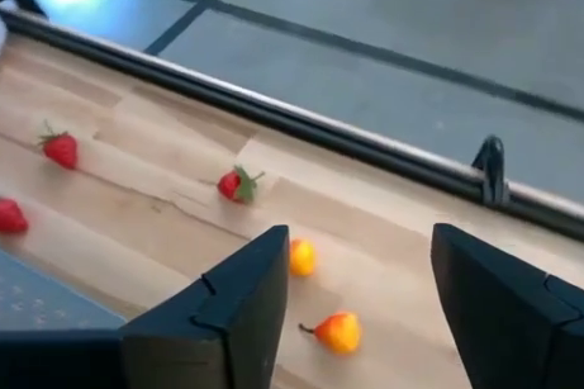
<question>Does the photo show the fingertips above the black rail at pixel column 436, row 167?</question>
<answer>No</answer>
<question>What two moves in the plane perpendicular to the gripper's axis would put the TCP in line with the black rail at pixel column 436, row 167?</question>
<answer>Right: 0.097 meters / down: 0.084 meters</answer>
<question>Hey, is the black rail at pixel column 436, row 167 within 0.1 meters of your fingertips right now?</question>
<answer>No</answer>
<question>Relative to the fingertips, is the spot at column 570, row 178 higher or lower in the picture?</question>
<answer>Higher</answer>
